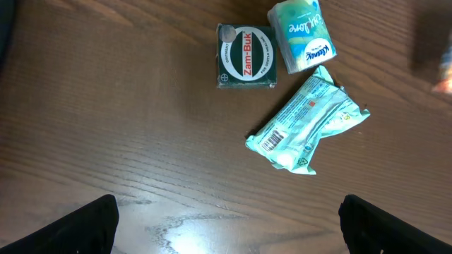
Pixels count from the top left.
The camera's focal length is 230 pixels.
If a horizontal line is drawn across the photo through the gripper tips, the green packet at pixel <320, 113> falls above it.
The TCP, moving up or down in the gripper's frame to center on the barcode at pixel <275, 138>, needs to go 46 mm down.
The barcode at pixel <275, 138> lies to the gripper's right.
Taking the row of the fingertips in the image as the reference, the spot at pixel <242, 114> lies above it.
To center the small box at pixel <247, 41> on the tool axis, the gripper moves 20 mm right and 47 mm up.
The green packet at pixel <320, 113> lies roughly 182 mm from the fingertips.
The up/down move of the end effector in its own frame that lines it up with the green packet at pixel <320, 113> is 20 mm down.
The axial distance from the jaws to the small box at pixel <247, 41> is 182 mm.
